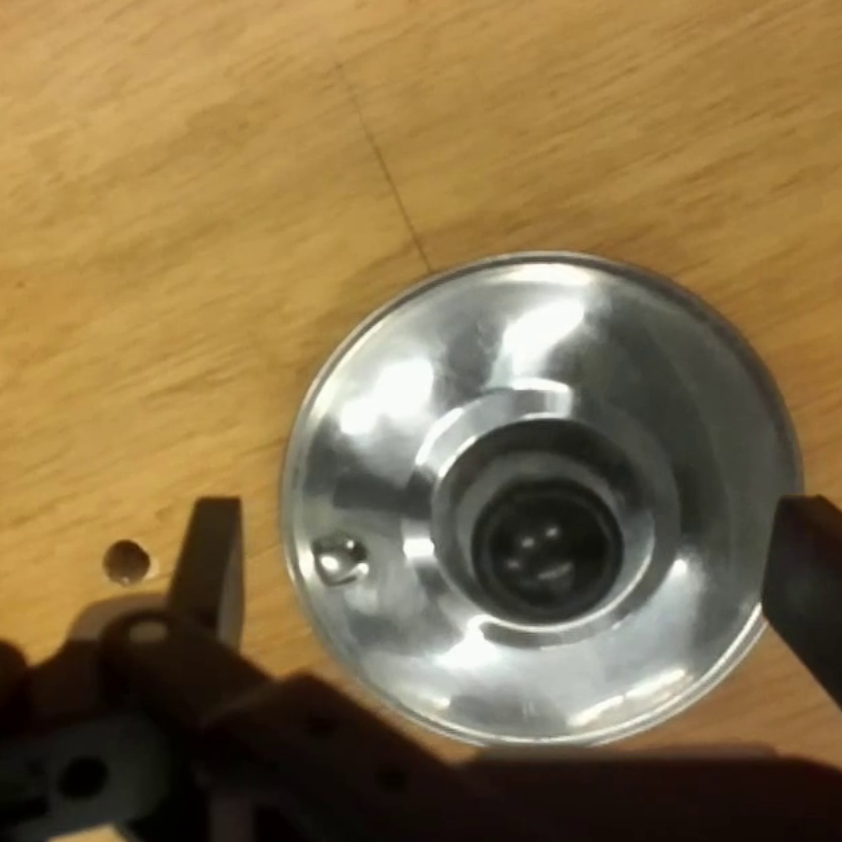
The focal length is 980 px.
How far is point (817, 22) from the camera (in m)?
0.168
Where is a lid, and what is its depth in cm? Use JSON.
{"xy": [539, 473], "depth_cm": 16.3}
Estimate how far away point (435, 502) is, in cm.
17.4
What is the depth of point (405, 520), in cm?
17.7
